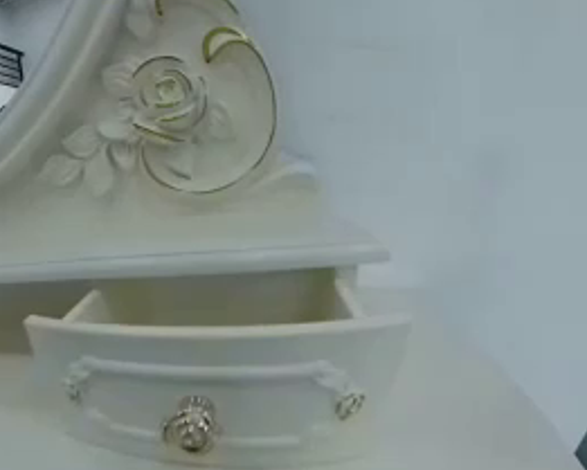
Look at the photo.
Input: So how far away from us is the knob at x=196, y=428 in this picture (millimetres)?
Output: 124 mm.
Input: Compared with the spot at pixel x=423, y=268, is the spot at pixel x=432, y=396 farther from the camera? Return a boolean.
Output: False
Input: Determine the distance from the spot at pixel x=293, y=273 to the knob at x=196, y=428. [millimetres]
Output: 104 mm.
